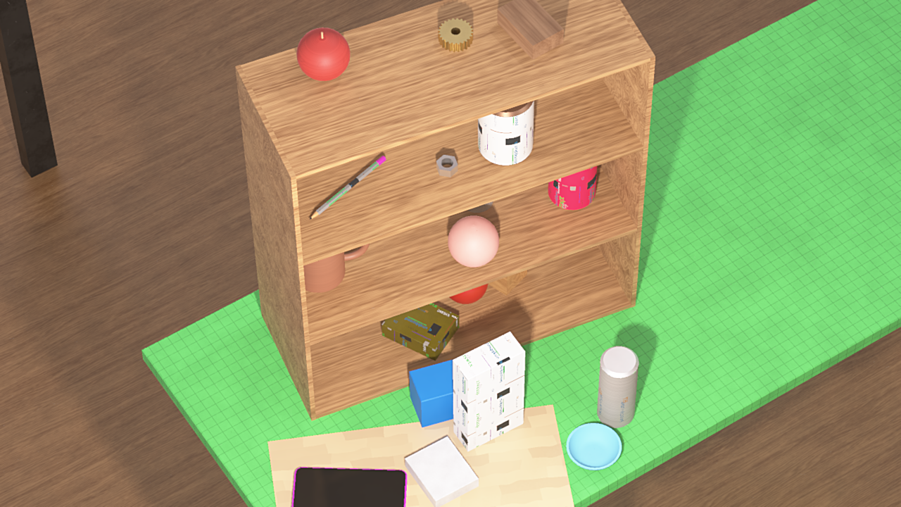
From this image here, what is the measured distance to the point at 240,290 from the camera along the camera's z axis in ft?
16.872

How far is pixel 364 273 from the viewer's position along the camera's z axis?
380.4cm

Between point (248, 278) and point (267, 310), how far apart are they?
1.235m

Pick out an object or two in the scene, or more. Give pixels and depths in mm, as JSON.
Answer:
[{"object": "box", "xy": [422, 329], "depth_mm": 3932}, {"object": "block", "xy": [530, 27], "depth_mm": 3554}]

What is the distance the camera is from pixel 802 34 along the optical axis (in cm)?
431.3

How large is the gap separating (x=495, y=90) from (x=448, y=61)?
0.078 m

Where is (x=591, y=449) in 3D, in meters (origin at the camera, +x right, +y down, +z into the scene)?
(0.198, 0.275, 3.847)

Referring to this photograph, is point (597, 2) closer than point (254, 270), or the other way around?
point (597, 2)

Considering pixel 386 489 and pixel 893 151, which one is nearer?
pixel 386 489

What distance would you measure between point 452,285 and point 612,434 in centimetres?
31.0

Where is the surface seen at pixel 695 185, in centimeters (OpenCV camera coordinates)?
(36.8, -10.2, 413.4)

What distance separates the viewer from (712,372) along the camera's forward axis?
3.929 meters

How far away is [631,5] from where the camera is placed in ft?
18.262

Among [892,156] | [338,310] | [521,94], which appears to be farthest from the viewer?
[892,156]

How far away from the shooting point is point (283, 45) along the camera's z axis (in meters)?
5.507

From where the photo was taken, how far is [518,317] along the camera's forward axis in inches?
156.74

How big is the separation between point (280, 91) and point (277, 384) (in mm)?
559

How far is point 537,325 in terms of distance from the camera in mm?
3972
